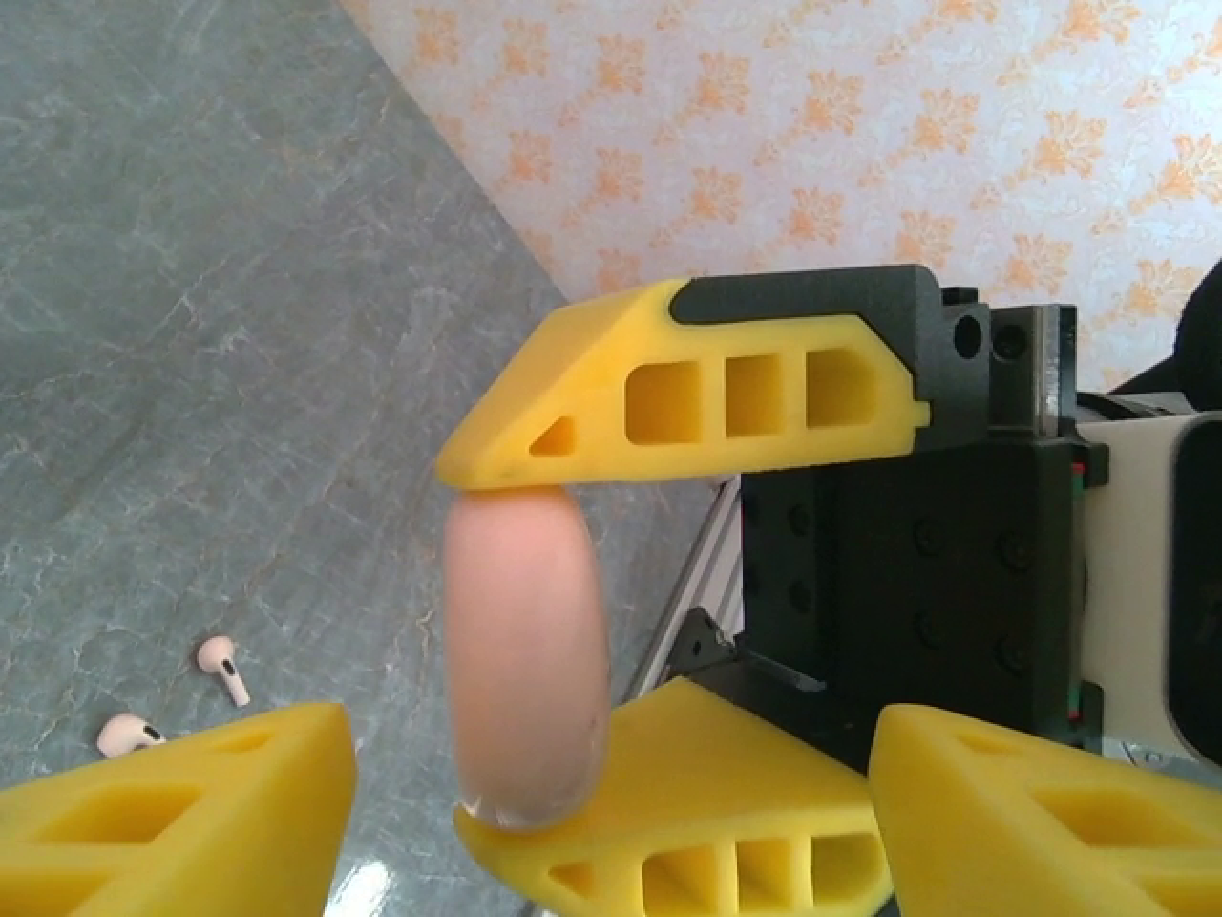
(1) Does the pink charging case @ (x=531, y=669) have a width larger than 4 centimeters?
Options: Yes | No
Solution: No
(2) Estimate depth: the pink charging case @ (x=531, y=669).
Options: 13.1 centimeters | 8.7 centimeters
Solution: 8.7 centimeters
